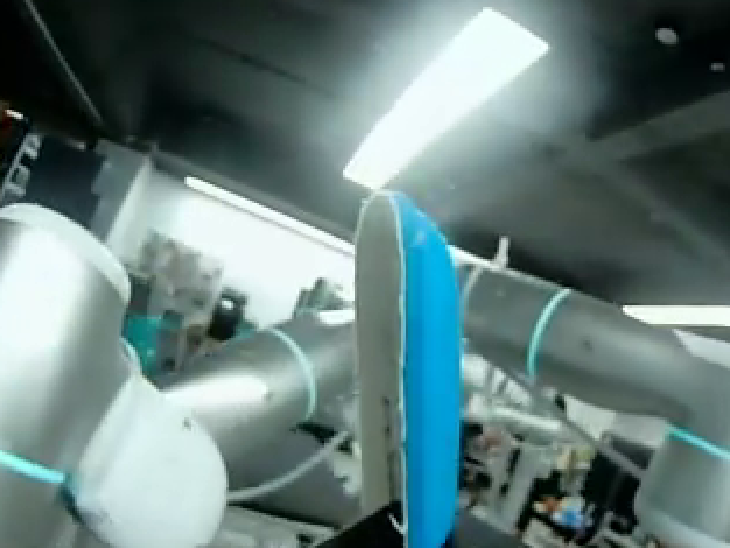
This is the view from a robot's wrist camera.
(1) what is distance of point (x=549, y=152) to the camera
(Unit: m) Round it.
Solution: 2.86
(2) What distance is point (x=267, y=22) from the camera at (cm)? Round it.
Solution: 279
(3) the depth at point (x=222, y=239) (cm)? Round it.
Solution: 467
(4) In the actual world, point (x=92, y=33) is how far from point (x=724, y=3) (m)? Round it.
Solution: 4.25
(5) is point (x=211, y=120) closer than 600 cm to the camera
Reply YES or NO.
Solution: YES.
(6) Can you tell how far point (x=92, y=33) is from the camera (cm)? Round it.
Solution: 330
